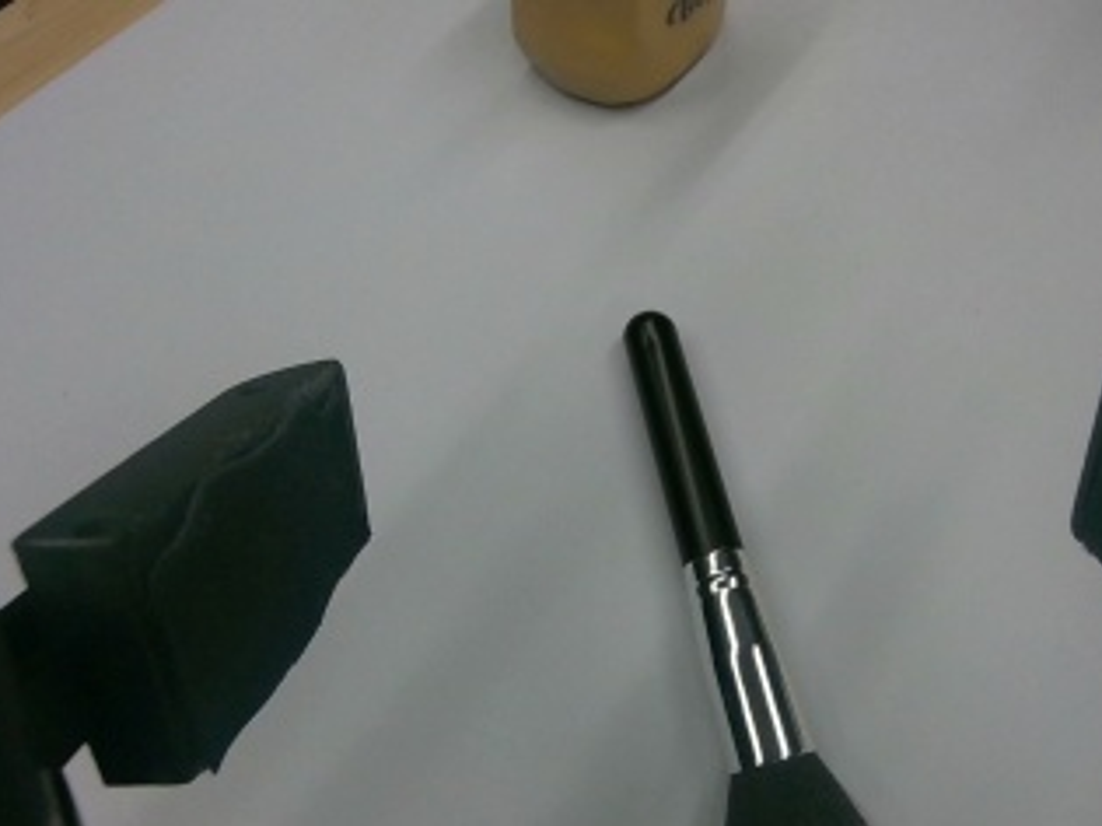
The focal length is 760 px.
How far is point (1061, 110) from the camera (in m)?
0.279
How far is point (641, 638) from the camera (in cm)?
20.0
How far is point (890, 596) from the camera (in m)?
0.202
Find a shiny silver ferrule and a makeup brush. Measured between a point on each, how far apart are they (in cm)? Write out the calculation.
Shiny silver ferrule: pixel (743, 673), depth ≈ 18.0 cm
Makeup brush: pixel (792, 803), depth ≈ 16.5 cm
Difference in the image plane ≈ 2.5 cm
Depth difference = 18.0 - 16.5 = 1.5 cm
Straight-line distance = sqrt(difference in the image plane^2 + depth difference^2) = sqrt(2.5^2 + 1.5^2) = 2.9 cm
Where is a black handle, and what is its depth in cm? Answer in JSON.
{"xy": [694, 484], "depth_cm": 20.3}
